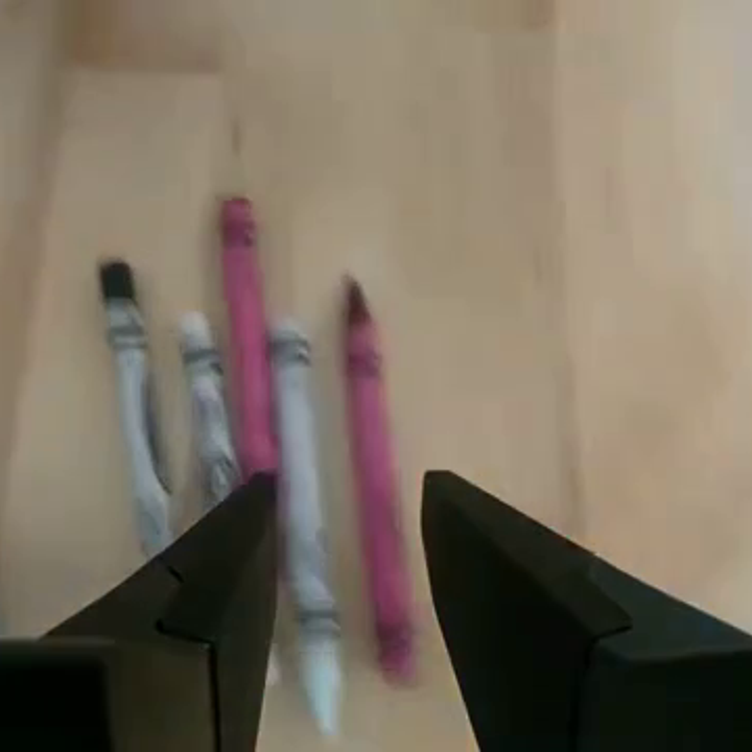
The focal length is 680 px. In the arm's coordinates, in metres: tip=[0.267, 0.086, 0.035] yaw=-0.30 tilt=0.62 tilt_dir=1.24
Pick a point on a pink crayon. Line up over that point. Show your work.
Pink crayon: at (366, 397)
Where the gripper would land: (335, 513)
Error right in the picture ≈ 0.007 m
Error up in the picture ≈ 0.025 m
Picture right, in the arm's axes = (cos(yaw), sin(yaw)) = (cos(-0.30), sin(-0.30)) = (0.955, -0.296)
Picture up, in the arm's axes = (-sin(yaw), cos(yaw)) = (0.296, 0.955)
Move = error right * picture right + error up * picture up = 0.007 * (0.955, -0.296) + 0.025 * (0.296, 0.955) = (0.014, 0.022) m
Goal = tip + move = (0.267, 0.086) + (0.014, 0.022) = (0.281, 0.108) m
Distance to move = sqrt(0.014^2 + 0.022^2) = 0.026 m
Lined up to begin with (within 0.02 m)? 0.026 >= 0.02, so no
